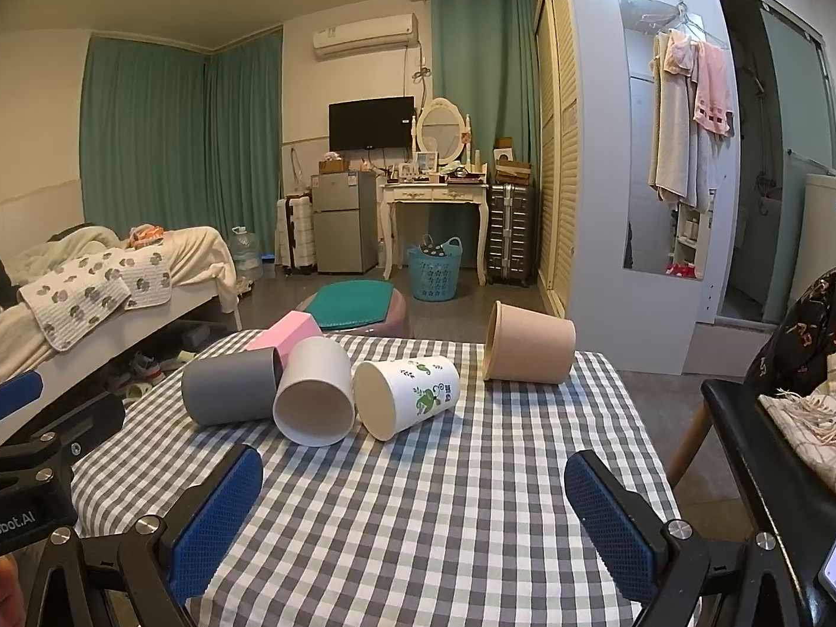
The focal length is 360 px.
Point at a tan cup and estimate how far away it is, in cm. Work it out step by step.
Position in the image: (531, 343)
Opposite edges: (524, 382), (536, 312)
Span in the image = sqrt((536 - 524)^2 + (382 - 312)^2) = 71 px
Real span: about 7.5 cm
Distance = focal length * real span / span in the image = 360 * 7.5 / 71 = 38.0 cm
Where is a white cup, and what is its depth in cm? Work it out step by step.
Position in the image: (316, 399)
Opposite edges: (276, 391), (352, 391)
Span in the image = 352 - 276 = 76 px
Real span: about 6.4 cm
Distance = focal length * real span / span in the image = 360 * 6.4 / 76 = 30.3 cm
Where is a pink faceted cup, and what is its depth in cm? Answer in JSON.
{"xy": [289, 328], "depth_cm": 42.2}
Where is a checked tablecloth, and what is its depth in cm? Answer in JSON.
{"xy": [445, 526], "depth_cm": 22.9}
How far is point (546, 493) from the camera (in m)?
0.25
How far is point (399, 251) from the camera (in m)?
2.85
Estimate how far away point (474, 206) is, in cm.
252.1
